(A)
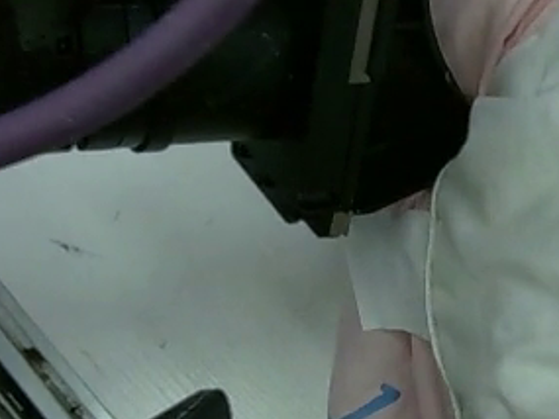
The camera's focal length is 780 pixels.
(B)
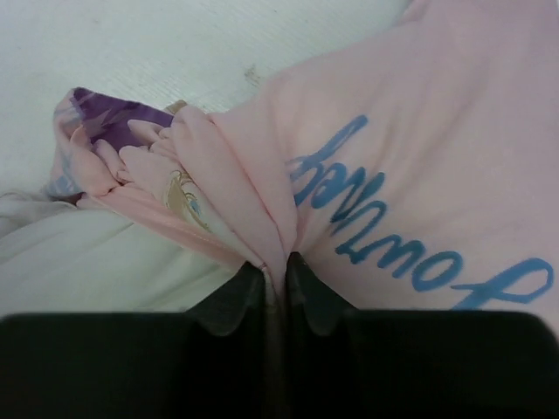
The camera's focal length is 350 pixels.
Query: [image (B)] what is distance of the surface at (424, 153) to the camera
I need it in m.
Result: about 0.215 metres
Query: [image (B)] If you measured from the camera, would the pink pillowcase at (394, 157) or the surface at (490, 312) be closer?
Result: the surface at (490, 312)
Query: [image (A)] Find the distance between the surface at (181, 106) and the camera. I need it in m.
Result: about 0.199 metres
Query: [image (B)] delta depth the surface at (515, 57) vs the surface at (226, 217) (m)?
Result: about 0.097 metres
